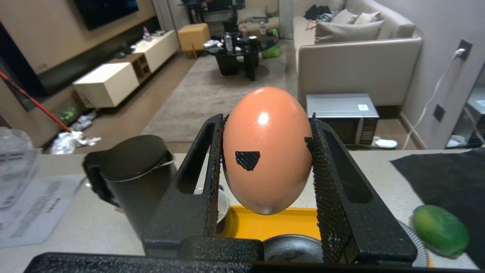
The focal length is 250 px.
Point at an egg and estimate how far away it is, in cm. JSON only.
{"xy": [266, 159], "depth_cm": 9.6}
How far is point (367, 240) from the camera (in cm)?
6.7
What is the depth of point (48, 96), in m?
2.371
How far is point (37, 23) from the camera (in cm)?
223.9
